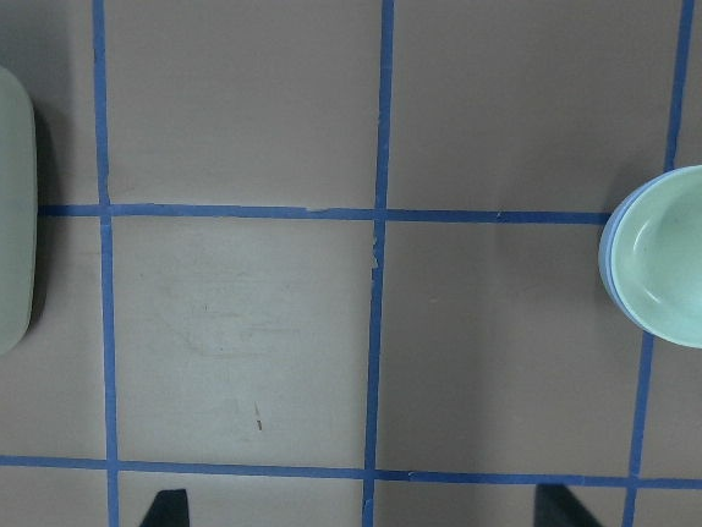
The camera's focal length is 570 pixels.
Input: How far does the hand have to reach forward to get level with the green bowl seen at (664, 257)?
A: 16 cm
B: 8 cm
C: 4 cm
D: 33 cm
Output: D: 33 cm
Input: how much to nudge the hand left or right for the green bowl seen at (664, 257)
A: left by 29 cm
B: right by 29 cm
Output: B: right by 29 cm
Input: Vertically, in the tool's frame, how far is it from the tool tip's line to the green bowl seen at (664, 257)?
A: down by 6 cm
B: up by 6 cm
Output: B: up by 6 cm
